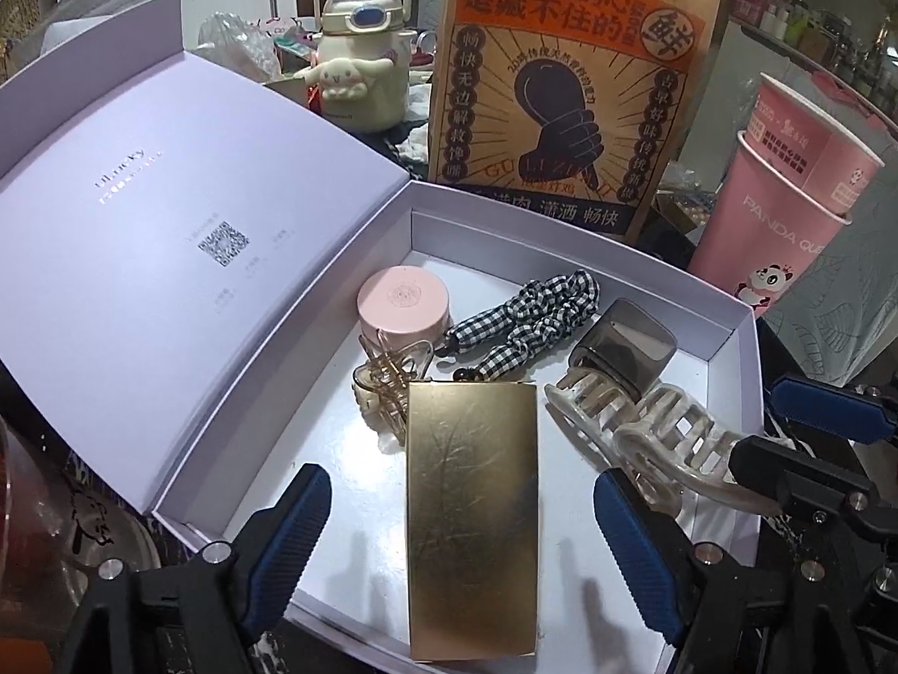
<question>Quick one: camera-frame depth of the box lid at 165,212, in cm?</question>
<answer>14.7</answer>
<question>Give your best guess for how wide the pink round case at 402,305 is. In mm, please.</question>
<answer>49</answer>
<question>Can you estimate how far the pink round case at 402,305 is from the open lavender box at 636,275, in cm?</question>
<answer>13.6</answer>
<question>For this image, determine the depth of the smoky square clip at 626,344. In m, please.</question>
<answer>0.195</answer>
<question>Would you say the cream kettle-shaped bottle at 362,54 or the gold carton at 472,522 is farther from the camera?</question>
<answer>cream kettle-shaped bottle</answer>
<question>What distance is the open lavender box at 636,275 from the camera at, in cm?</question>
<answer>21.8</answer>
